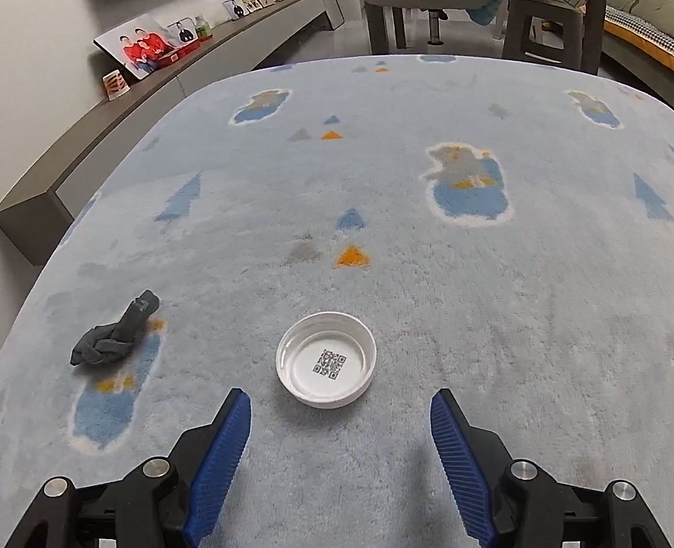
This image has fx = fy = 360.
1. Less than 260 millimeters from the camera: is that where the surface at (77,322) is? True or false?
true
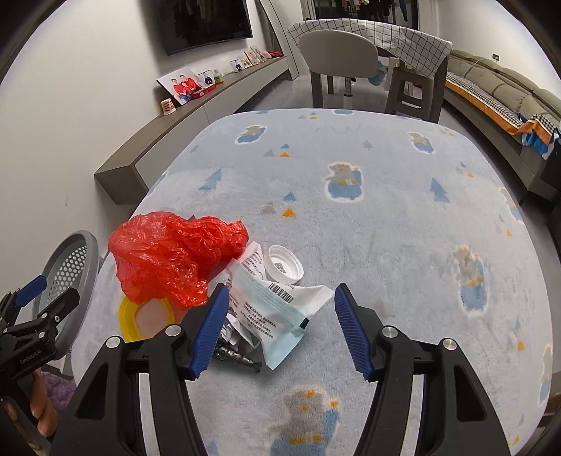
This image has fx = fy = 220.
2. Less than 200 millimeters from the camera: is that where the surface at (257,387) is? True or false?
true
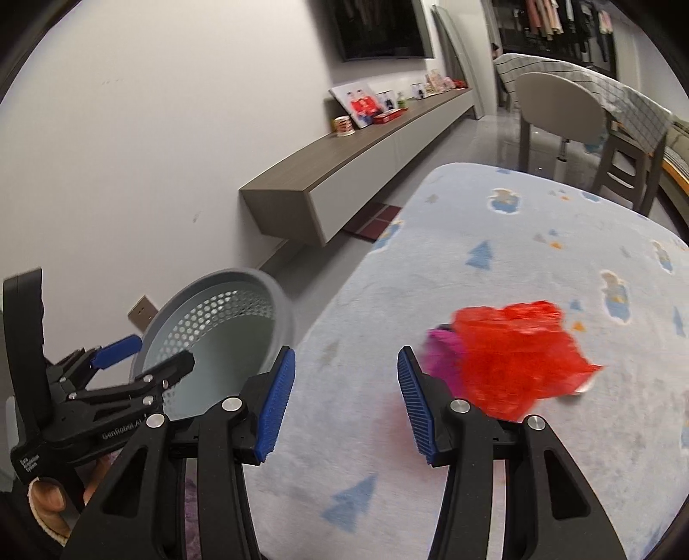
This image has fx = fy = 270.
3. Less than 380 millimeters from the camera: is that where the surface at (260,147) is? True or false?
false
